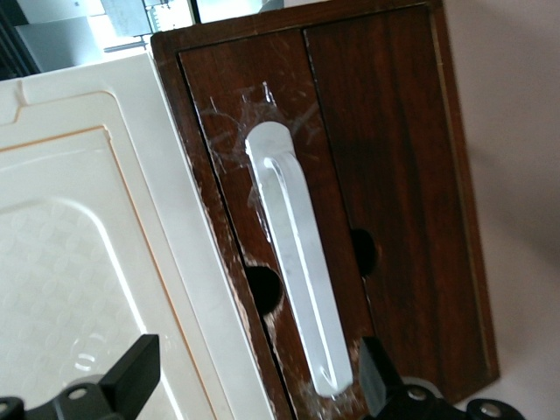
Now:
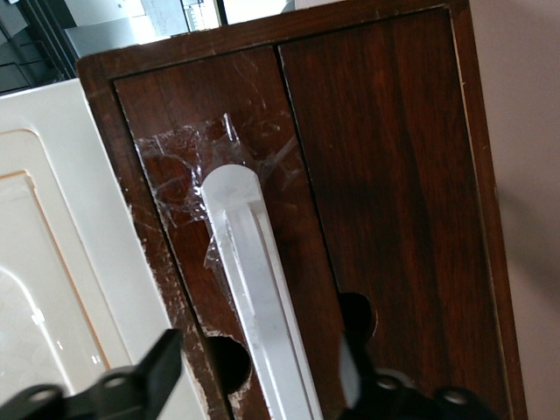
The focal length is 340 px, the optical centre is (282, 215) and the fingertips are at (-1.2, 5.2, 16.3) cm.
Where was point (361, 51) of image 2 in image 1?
[366, 36]
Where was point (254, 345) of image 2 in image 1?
[287, 271]
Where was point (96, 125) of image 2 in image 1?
[163, 89]
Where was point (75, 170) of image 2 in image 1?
[144, 126]
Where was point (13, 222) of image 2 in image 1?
[92, 168]
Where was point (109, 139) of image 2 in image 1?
[174, 99]
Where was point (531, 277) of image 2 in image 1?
[495, 215]
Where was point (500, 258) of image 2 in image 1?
[472, 203]
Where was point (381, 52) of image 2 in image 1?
[380, 37]
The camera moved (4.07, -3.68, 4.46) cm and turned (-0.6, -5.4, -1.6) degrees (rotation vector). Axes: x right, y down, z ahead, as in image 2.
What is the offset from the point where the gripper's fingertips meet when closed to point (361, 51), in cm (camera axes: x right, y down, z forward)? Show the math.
Match in image 1: (366, 36)
Lens distortion: small
Without the rotation = (366, 36) rotated by (0.6, 5.4, 1.6) degrees = (407, 29)
Disparity in x = 407 - 361 = 46 px
Pixels from centre = 407 - 282 = 125 px
Depth = (focal length × move right - pixels from centre × move ahead) / disparity = (340 × 4.07 - 125 × 4.46) / 46 = (1383.8 - 557.5) / 46 = 826.3 / 46 = 18.0 cm
Right of the camera = (x - centre x) × depth / focal length = (361 - 282) × 18.0 / 340 = 4.2 cm
Down from the camera = (y - centre y) × depth / focal length = (51 - 215) × 18.0 / 340 = -8.7 cm
From the fingertips = (right, down, depth) - fingertips = (4.2, -8.7, 18.0) - (-1.2, 5.2, 16.3) = (5.4, -13.9, 1.7) cm
Between the fingers? no
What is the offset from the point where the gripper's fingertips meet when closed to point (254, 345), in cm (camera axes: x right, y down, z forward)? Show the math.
Match in image 1: (287, 271)
Lens distortion: small
Without the rotation = (287, 271) rotated by (0.6, 5.4, 1.6) degrees = (318, 268)
Disparity in y = 268 - 345 = -77 px
Pixels from centre = 268 - 215 = 53 px
Depth = (focal length × move down - pixels from centre × move ahead) / disparity = (340 × (-3.68) - 53 × 4.46) / (-77) = (-1251.2 - 236.38) / (-77) = -1487.58 / (-77) = 19.3 cm
Right of the camera = (x - centre x) × depth / focal length = (254 - 282) × 19.3 / 340 = -1.6 cm
Down from the camera = (y - centre y) × depth / focal length = (345 - 215) × 19.3 / 340 = 7.4 cm
From the fingertips = (right, down, depth) - fingertips = (-1.6, 7.4, 19.3) - (-1.2, 5.2, 16.3) = (-0.4, 2.2, 3.0) cm
Between the fingers? no
